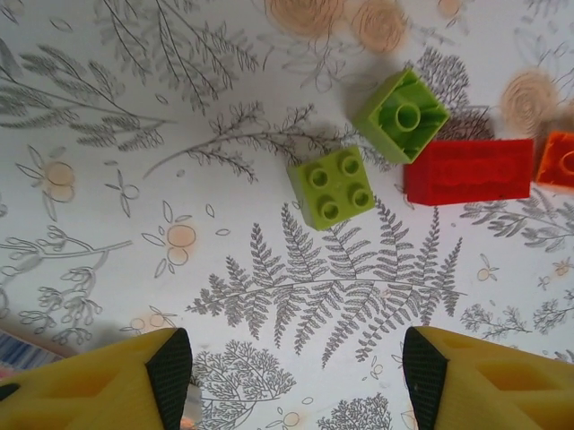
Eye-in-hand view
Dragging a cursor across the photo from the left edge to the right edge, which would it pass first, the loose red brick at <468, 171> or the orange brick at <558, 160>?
The loose red brick
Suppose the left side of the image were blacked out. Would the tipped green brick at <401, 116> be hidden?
No
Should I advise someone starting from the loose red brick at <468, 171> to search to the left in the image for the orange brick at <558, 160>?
No
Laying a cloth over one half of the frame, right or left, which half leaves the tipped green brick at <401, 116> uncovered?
Left
